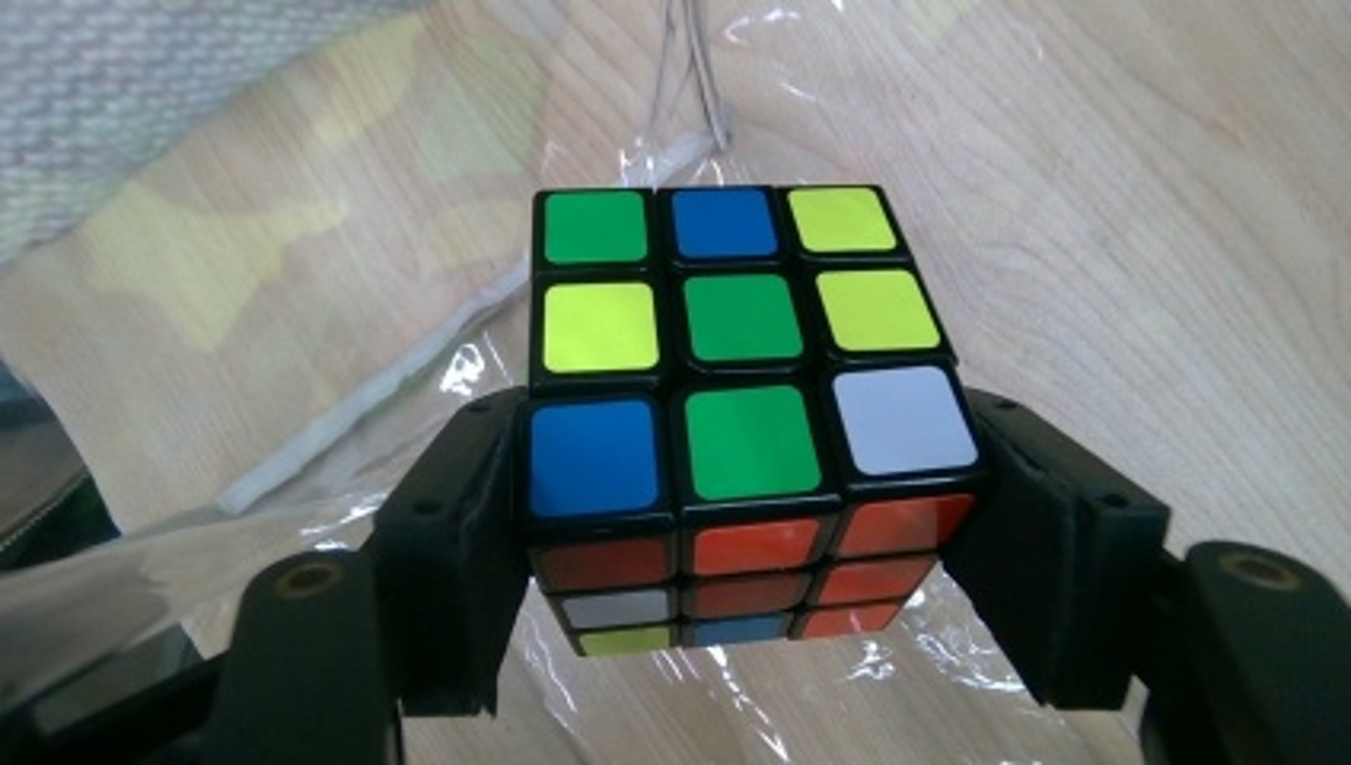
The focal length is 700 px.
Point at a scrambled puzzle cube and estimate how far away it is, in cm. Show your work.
Location: (740, 409)
Endpoints: (519, 423), (969, 417)
Span in pixels = sqrt((969 - 519)**2 + (423 - 417)**2) = 450 px
Real span ~ 5.6 cm
Depth = focal length * real span / span in pixels = 700 * 5.6 / 450 = 8.7 cm
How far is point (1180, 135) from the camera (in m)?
0.215
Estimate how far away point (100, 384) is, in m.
0.223
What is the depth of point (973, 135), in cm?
21.7
